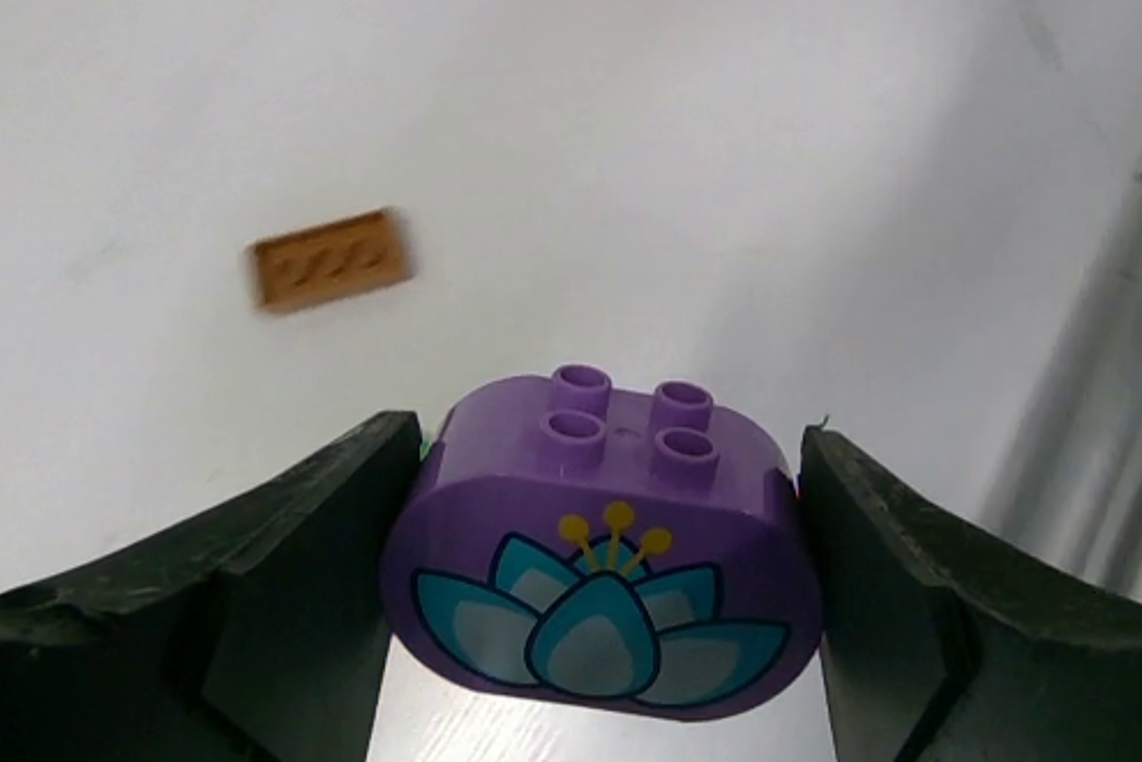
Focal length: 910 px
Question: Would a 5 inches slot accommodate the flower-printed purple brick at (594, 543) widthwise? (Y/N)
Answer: Y

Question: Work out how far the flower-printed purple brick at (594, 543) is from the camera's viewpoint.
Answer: The depth is 0.12 metres.

